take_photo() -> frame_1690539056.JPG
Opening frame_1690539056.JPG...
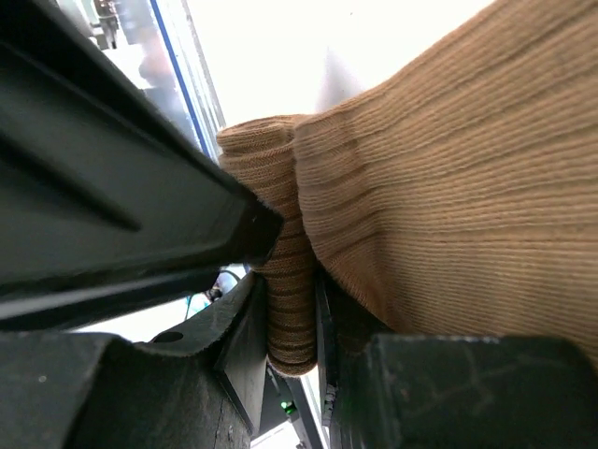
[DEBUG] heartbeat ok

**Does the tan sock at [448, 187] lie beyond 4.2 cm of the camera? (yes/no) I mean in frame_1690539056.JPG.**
yes

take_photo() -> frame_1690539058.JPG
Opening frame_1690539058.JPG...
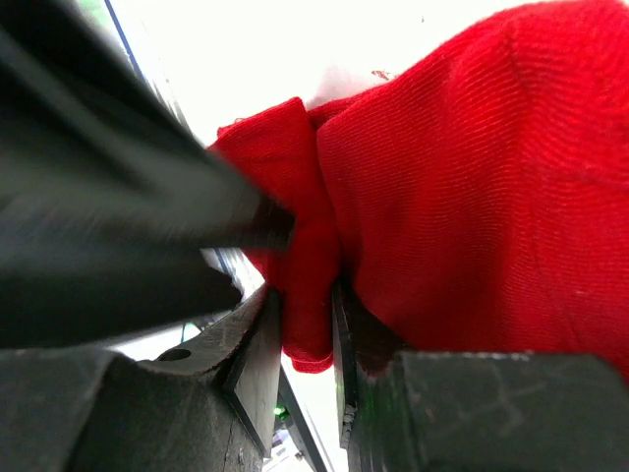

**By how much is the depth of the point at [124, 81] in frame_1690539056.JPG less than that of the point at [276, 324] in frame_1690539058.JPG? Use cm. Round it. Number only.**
4

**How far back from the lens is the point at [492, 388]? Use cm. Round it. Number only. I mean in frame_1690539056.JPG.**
3

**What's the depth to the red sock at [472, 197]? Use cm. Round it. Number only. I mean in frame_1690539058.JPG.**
7

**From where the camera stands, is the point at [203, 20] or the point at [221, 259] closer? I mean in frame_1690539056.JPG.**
point at [221, 259]

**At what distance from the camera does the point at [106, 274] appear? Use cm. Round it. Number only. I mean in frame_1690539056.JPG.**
7

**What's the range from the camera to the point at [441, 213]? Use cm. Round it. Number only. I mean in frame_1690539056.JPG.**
7

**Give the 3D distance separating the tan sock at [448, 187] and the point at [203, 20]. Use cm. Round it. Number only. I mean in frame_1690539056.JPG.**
17

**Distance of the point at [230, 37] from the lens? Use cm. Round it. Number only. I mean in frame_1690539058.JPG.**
15

